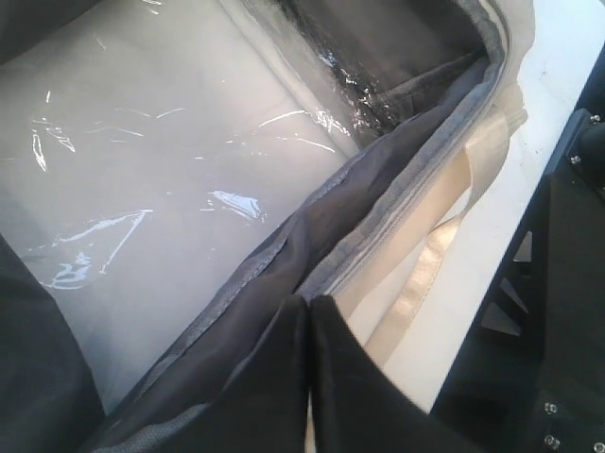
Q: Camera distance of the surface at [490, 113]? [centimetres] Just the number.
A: 26.8
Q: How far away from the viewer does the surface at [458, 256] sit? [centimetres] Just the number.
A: 40.6
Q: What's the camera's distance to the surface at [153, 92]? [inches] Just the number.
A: 11.6
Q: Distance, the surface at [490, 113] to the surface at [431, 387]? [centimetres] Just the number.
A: 21.0
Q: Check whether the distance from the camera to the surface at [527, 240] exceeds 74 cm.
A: No
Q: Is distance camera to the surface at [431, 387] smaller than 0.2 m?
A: No
